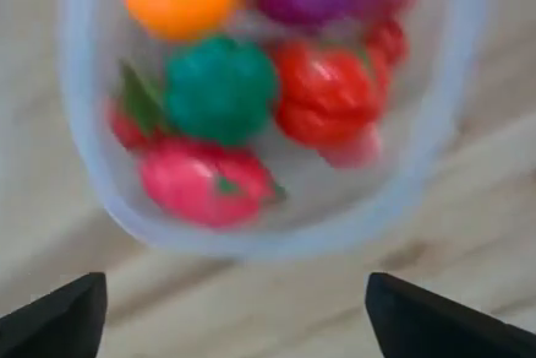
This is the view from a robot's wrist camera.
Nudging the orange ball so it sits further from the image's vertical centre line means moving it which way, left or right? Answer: Left
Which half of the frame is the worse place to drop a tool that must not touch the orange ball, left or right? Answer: Left
